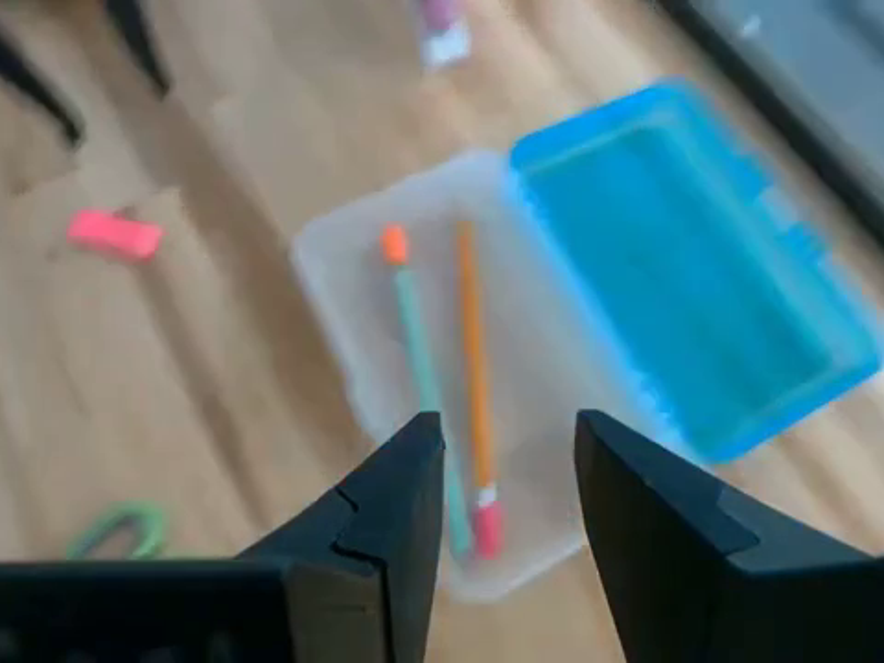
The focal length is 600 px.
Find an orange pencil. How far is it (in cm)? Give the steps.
Position in the image: (488, 516)
Edges: (470, 221), (489, 557)
Size in the image = √((489 − 470)² + (557 − 221)²) = 337 px
Actual size ≈ 19.3 cm
Distance from the camera = focal length × actual size ÷ size in the image = 600 × 19.3 ÷ 337 = 34.4 cm
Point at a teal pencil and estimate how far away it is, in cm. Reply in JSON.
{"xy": [395, 240], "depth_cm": 36.2}
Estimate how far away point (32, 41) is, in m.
0.404
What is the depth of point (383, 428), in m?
0.328
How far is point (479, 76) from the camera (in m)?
0.412
